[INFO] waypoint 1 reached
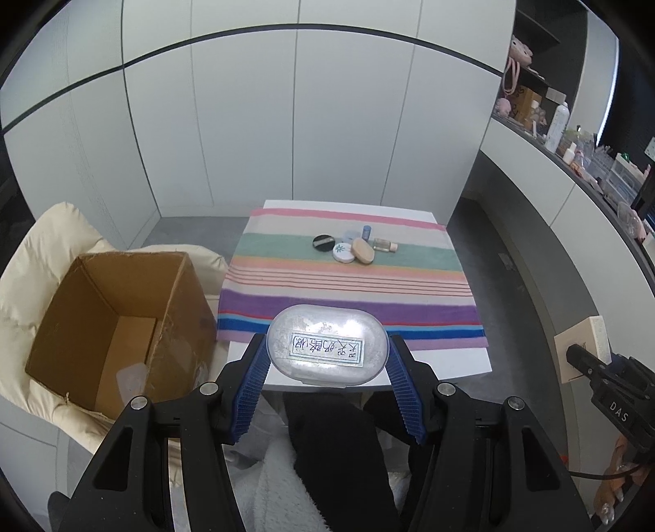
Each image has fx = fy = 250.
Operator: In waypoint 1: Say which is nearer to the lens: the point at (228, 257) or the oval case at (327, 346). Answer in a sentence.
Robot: For the point at (228, 257) versus the oval case at (327, 346), closer to the camera is the oval case at (327, 346).
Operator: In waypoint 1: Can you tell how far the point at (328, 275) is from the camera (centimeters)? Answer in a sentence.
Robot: The point at (328, 275) appears at a camera distance of 57.1 cm.
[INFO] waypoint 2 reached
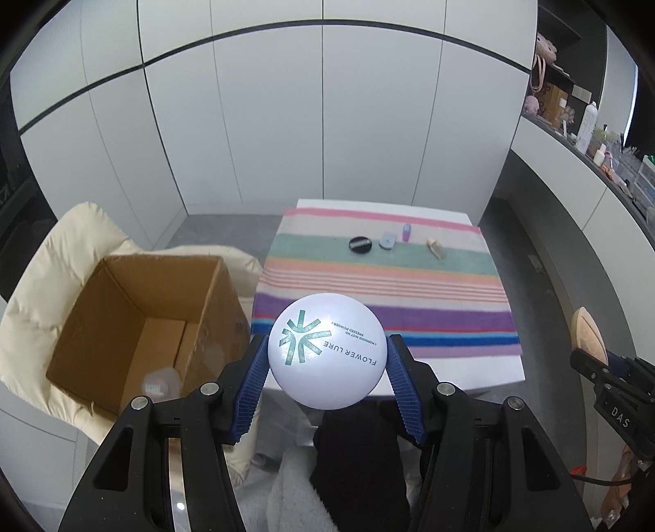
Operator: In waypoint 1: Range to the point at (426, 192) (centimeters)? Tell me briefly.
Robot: The depth at the point at (426, 192) is 121.2 cm.
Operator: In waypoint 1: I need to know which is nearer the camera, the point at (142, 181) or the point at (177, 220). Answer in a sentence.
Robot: Out of the point at (142, 181) and the point at (177, 220), closest to the camera is the point at (142, 181).
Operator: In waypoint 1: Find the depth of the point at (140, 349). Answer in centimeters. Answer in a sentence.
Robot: Relative to the camera, the point at (140, 349) sits at a depth of 43.5 cm.
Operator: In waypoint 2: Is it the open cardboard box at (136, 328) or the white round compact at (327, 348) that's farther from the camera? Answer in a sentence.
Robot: Between the open cardboard box at (136, 328) and the white round compact at (327, 348), the more distant from the lens is the open cardboard box.
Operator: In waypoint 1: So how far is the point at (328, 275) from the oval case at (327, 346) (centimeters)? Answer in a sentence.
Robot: distance from the point at (328, 275) to the oval case at (327, 346) is roughly 46.0 cm
